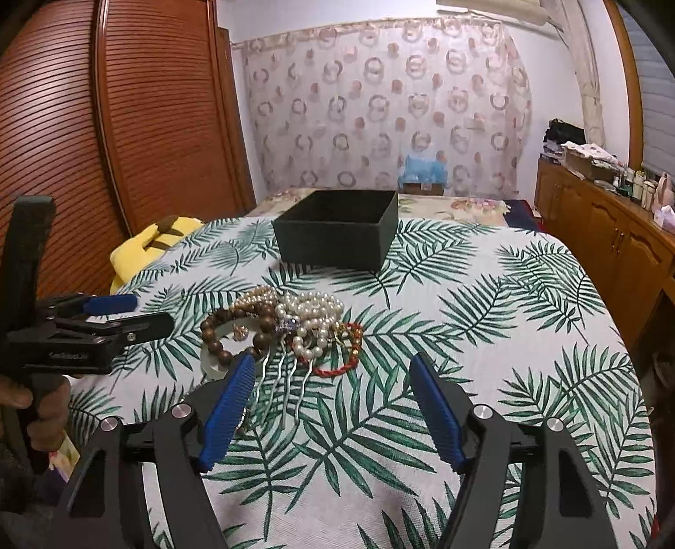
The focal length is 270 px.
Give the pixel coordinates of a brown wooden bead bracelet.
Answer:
[220, 340]

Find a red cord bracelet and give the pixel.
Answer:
[347,366]

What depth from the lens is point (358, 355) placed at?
0.660ft

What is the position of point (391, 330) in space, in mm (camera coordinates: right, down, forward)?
(46, 46, 221)

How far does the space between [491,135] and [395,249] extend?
1976mm

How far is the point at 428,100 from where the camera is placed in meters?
1.65

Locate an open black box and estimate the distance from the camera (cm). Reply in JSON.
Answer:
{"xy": [338, 232], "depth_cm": 28.4}

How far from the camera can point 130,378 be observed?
0.19 m

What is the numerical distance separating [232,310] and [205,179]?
1148mm

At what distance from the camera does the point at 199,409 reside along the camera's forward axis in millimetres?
68

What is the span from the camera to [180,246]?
0.45 m

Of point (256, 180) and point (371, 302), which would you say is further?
point (256, 180)

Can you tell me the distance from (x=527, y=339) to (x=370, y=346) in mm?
140

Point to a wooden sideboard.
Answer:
[614,230]

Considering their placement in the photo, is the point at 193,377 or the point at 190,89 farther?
the point at 190,89

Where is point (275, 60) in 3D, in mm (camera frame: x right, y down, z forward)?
(-497, -1799, 1689)

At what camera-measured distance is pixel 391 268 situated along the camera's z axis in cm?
29.8

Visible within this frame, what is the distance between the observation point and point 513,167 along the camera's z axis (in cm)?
166.2

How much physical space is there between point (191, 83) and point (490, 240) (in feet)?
4.46

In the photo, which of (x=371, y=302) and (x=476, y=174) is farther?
(x=476, y=174)

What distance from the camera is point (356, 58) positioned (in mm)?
1584

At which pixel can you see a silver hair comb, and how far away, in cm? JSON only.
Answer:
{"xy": [287, 326], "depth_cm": 21.5}

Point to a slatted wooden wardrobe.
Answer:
[115, 125]
